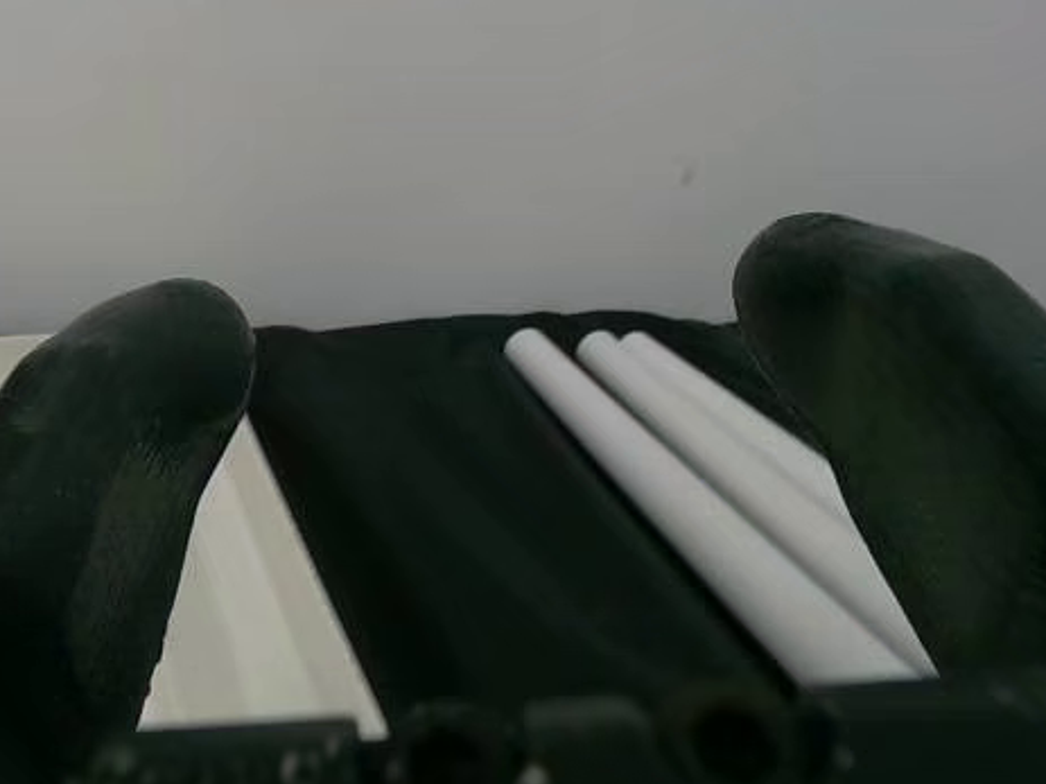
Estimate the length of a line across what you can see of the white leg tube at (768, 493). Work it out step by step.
True span ≈ 2.8 cm
Opposite edges: (747, 517), (784, 477)
Span in the image = √((784 - 747)² + (517 - 477)²) = 54 px
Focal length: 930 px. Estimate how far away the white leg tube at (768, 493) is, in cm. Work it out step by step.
Distance from the camera = focal length · true span / span in the image = 930 · 2.8 / 54 = 48.2 cm
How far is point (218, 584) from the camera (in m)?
0.347
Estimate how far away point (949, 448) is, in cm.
7.0
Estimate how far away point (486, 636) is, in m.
0.375
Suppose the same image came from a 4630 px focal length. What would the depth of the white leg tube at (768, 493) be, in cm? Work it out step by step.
Distance from the camera = focal length · true span / span in the image = 4630 · 2.8 / 54 = 240.1 cm
